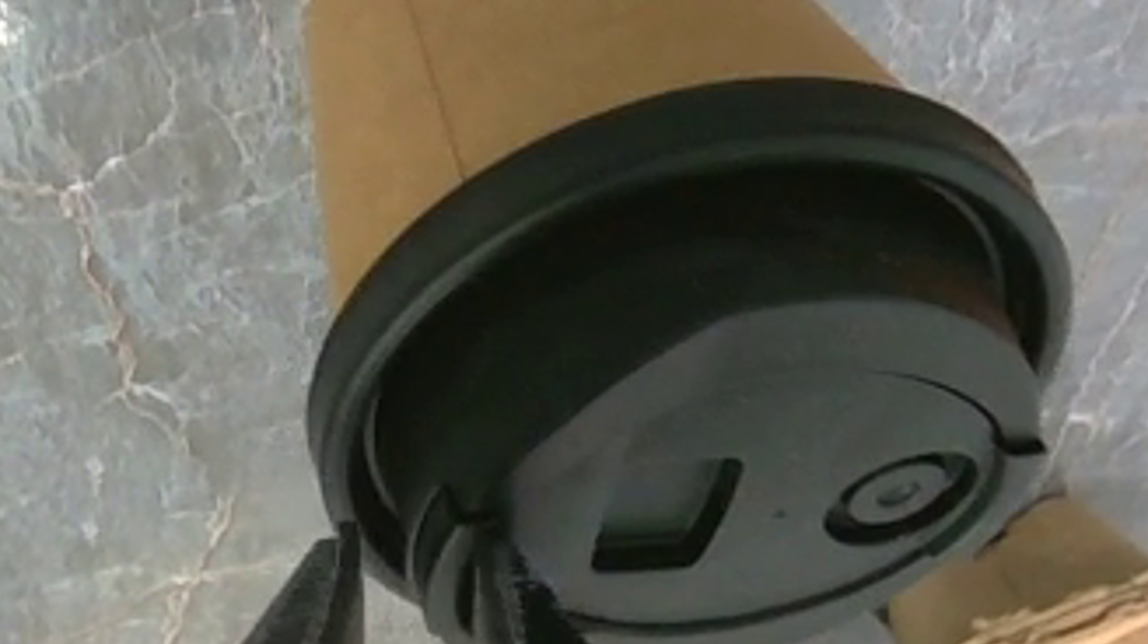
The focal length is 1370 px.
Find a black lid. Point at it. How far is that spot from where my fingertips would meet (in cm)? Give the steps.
Where the fingertips would meet: pixel (417, 565), depth ≈ 14.9 cm
Black lid: pixel (715, 351), depth ≈ 12.9 cm
Ahead = object depth - fingertip depth = 12.9 - 14.9 = -2.0 cm
Right of the fingertips ≈ 2.8 cm
Down from the fingertips ≈ -2.3 cm
Straight-line distance = sqrt(ahead^2 + right^2 + down^2) = sqrt((-2.0)^2 + 2.8^2 + (-2.3)^2) = 4.1 cm
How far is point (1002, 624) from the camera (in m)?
0.361
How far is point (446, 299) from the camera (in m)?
0.138
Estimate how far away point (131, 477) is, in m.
0.294
